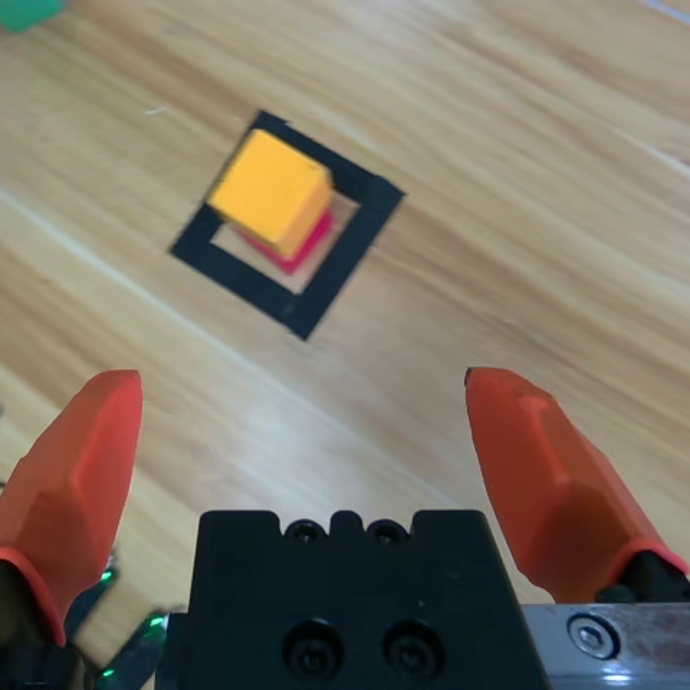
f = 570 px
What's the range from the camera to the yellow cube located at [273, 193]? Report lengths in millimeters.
Estimated at 250 millimeters.
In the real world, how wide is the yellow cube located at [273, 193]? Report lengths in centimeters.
About 4.9 centimeters, judging by the image.
